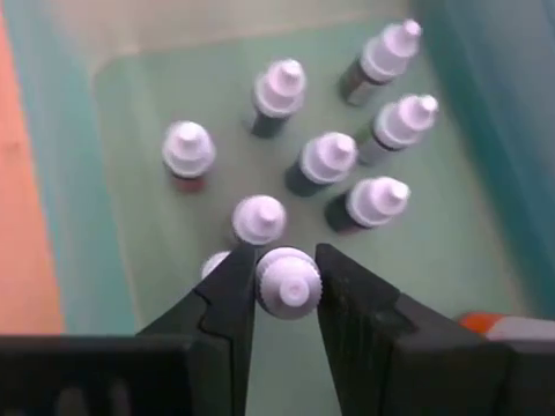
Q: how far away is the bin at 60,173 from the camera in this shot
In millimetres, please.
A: Around 147 mm.
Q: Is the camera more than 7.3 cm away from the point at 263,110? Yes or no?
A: Yes.
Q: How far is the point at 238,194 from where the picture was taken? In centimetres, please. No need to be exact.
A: Around 16 cm.
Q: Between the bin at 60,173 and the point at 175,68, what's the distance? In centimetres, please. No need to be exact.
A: Around 7 cm.
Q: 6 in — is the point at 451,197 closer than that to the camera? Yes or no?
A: No.
